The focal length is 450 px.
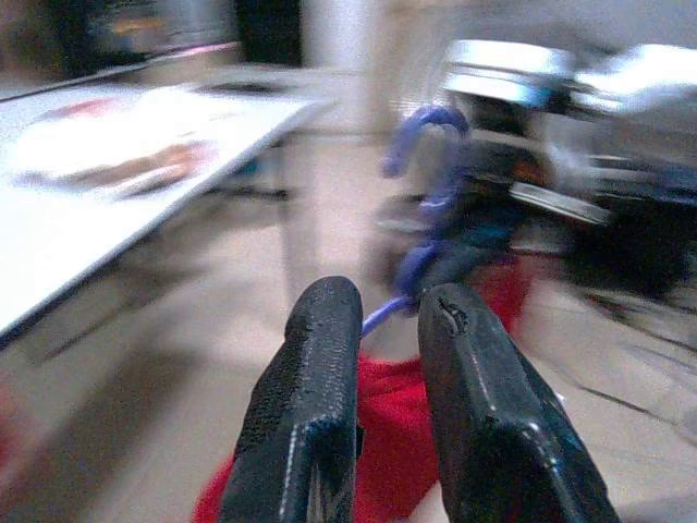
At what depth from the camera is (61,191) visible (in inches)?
23.49

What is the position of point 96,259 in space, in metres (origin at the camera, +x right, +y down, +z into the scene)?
(-0.264, -0.004, 0.449)

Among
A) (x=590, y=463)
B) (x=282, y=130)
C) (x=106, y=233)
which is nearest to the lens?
(x=590, y=463)

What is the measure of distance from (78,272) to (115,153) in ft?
0.688

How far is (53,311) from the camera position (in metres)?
0.403

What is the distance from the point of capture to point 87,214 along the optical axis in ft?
1.769

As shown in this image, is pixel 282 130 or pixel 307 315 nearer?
pixel 307 315

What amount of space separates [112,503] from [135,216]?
70.1cm

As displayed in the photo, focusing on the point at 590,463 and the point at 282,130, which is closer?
the point at 590,463

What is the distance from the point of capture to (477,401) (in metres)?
0.061

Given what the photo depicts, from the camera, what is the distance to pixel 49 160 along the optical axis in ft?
2.001

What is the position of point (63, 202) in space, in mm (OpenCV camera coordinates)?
(-377, -80, 569)

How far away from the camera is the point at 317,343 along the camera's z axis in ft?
0.229

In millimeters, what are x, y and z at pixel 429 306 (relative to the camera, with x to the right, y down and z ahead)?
(15, 9, 87)

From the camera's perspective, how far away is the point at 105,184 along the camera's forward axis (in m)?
0.580

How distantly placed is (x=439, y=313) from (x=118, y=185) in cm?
60.2

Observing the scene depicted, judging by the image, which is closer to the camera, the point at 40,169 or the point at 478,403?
the point at 478,403

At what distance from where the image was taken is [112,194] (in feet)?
1.869

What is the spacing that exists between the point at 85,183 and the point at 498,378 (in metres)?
0.652

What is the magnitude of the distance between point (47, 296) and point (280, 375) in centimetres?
42.7

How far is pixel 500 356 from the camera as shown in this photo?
0.220 ft

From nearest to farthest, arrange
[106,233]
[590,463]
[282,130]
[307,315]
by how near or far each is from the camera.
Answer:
1. [590,463]
2. [307,315]
3. [106,233]
4. [282,130]
